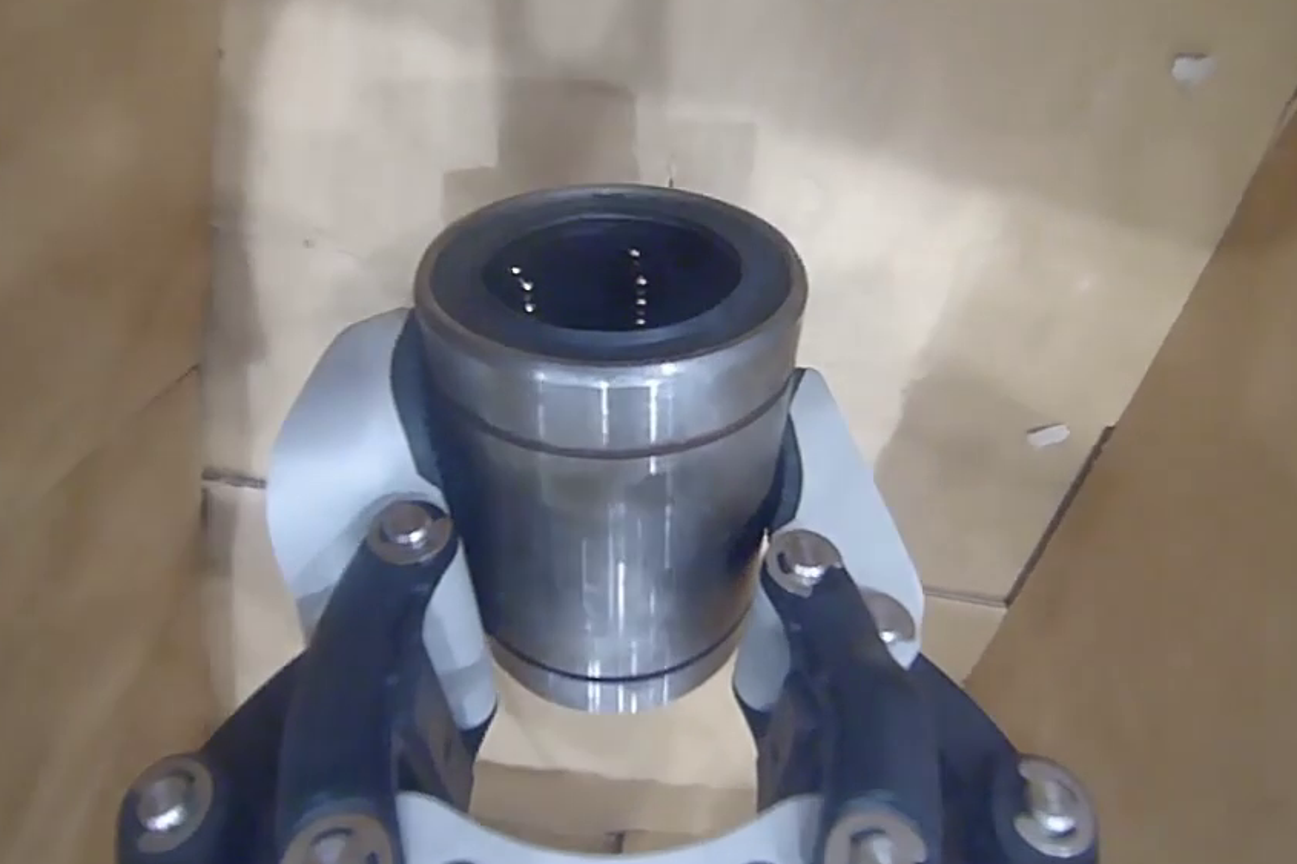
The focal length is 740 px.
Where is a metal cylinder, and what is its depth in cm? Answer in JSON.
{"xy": [611, 342], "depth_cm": 8.7}
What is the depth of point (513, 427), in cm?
8.9
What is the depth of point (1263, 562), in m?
0.142
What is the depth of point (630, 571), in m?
0.100
